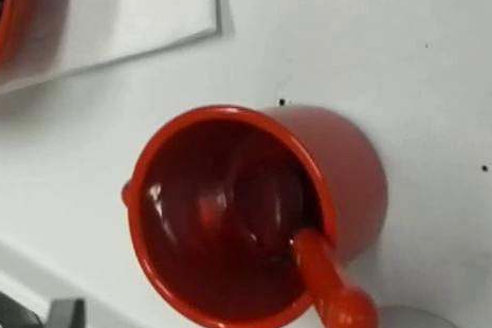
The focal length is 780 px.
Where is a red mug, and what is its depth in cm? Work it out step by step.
Location: (256, 187)
Opposite edges: (128, 209), (379, 232)
Size in the image = √((379 - 128)² + (232 - 209)²) = 252 px
Actual size ≈ 10.6 cm
Distance = focal length × actual size / size in the image = 780 × 10.6 / 252 = 32.8 cm
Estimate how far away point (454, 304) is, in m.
0.33
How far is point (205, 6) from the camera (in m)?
0.36
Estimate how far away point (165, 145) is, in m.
0.30
